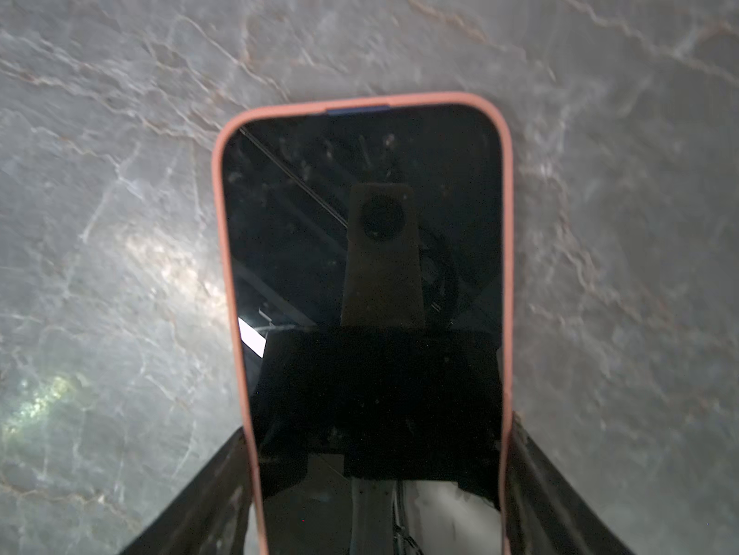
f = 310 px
the spot at (x=615, y=246) camera range:
8.9 centimetres
estimated depth of the spot at (x=17, y=506):
10.9 centimetres
the spot at (x=648, y=424) distance to camera:
9.8 centimetres
lens-to-spot at (x=531, y=162) distance:
8.6 centimetres
depth reading for the spot at (x=310, y=185):
8.6 centimetres
the spot at (x=373, y=44) distance to camera:
8.1 centimetres
depth at the spot at (x=48, y=378):
10.1 centimetres
